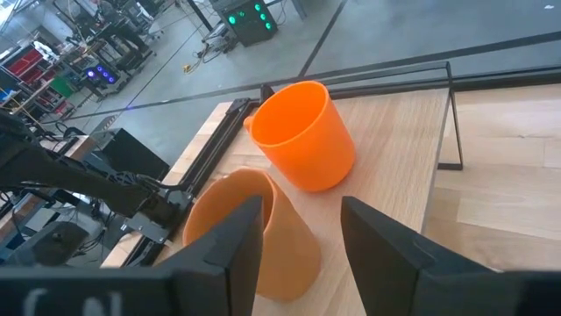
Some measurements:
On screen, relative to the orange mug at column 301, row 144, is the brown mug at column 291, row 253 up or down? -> Down
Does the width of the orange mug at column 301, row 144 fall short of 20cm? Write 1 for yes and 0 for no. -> 1
